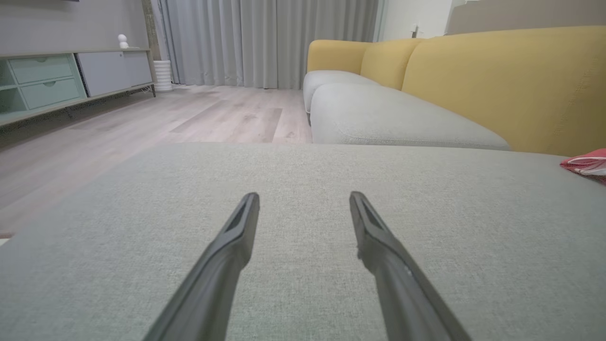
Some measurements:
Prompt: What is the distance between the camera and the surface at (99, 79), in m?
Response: 1.78 m

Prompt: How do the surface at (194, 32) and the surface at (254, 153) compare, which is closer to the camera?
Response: the surface at (254, 153)

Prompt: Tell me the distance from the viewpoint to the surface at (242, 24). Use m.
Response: 3.13 m

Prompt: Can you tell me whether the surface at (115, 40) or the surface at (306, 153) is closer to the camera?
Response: the surface at (306, 153)

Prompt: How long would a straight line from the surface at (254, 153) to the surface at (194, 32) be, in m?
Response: 3.72 m

